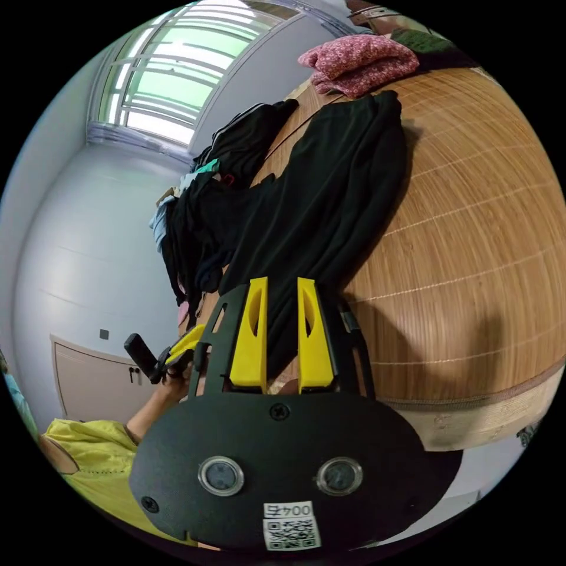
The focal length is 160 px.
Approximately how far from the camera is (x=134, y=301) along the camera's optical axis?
4.513 feet

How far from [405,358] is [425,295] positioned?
2.41 inches

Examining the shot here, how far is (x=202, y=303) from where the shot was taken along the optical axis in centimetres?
74.3

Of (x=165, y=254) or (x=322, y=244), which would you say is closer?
(x=322, y=244)

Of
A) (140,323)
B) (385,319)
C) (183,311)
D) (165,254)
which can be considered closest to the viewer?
(385,319)

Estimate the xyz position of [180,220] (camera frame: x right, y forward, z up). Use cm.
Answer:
(-40.3, 54.5, 26.4)

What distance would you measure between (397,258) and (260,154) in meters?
0.682

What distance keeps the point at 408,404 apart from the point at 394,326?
0.078 m

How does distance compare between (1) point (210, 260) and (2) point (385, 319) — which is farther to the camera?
(1) point (210, 260)

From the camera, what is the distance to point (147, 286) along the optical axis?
149.3cm

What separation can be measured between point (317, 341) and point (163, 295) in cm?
207.7

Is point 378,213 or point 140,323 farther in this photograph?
point 140,323

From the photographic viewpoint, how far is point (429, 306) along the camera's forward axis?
0.112 metres

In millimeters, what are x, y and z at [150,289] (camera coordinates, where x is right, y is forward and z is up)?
(-1495, 1518, -16)

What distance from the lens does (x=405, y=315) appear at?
0.129 metres

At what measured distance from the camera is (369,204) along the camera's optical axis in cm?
16.9

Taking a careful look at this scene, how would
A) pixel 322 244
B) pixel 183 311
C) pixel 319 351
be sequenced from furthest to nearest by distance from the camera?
pixel 183 311 > pixel 322 244 > pixel 319 351

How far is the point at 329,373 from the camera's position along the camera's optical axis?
0.063m

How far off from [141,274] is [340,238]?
209.8 centimetres

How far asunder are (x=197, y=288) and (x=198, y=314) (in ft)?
0.447

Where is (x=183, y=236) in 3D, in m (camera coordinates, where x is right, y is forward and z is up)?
(-0.393, 0.565, 0.202)

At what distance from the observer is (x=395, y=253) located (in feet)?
0.489

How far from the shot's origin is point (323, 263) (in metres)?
0.202
